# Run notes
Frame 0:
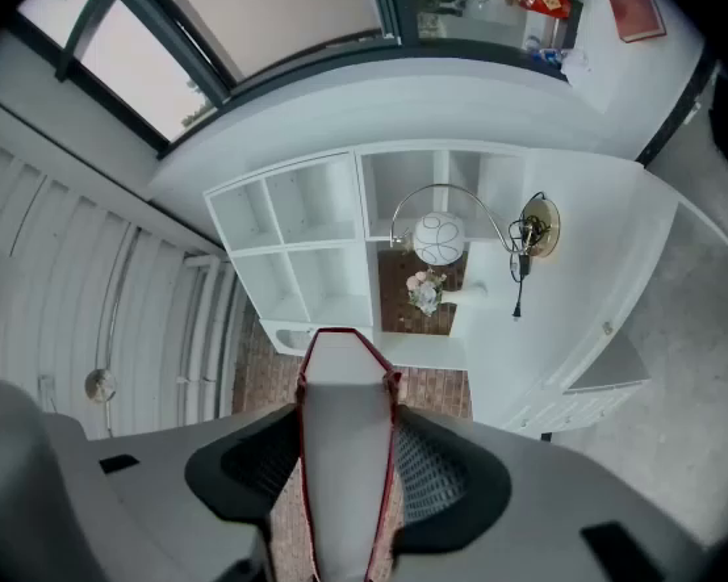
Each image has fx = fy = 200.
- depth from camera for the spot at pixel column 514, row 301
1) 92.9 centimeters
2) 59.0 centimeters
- 2
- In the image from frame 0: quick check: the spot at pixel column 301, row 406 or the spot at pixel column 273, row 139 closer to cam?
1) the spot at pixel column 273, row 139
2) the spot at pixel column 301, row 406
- 2
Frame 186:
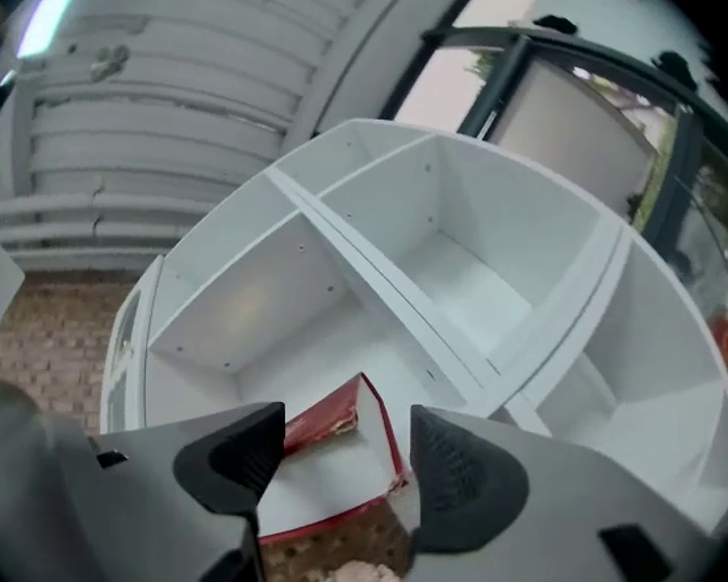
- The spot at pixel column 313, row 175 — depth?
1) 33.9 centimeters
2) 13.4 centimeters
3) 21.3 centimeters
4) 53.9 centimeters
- 4
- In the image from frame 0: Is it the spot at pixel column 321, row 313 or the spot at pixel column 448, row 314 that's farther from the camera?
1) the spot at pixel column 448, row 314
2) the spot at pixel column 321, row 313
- 1
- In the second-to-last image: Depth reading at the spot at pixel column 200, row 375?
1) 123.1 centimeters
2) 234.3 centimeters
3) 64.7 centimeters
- 1
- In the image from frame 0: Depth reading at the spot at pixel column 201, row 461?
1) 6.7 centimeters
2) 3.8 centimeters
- 2
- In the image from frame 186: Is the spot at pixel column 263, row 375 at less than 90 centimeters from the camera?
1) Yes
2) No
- 1
